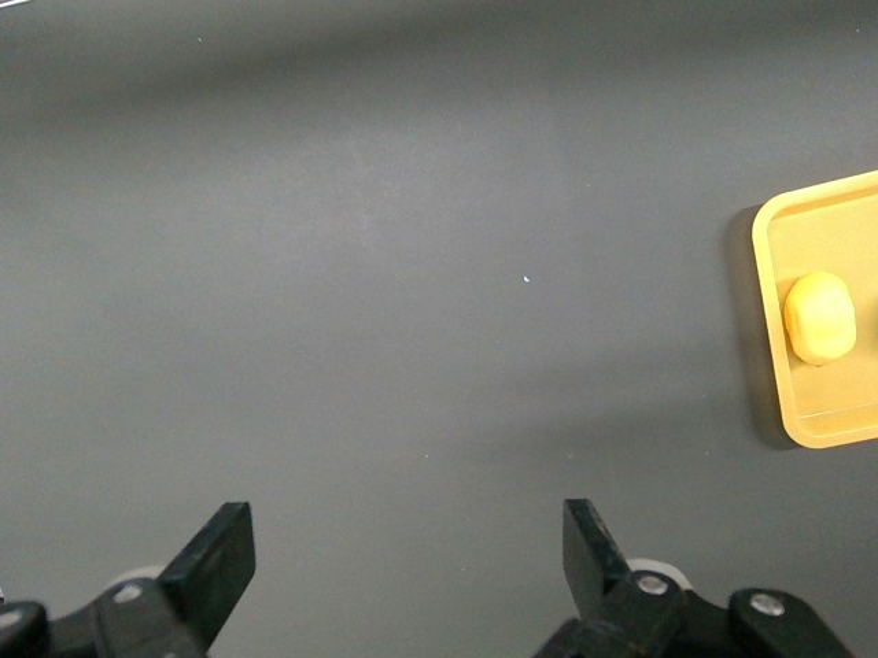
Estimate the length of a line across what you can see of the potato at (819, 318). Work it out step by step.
Real size ~ 8.7 cm
Edges: (805, 275), (834, 361)
Size in pixels = sqrt((834 - 805)**2 + (361 - 275)**2) = 91 px
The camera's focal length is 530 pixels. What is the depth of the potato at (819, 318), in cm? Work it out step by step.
Distance from the camera = focal length * real size / size in pixels = 530 * 8.7 / 91 = 50.7 cm
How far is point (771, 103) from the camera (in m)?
0.524
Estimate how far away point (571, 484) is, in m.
0.593
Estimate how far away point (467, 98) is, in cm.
54.5
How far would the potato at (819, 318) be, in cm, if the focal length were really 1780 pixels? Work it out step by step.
Distance from the camera = focal length * real size / size in pixels = 1780 * 8.7 / 91 = 170.2 cm
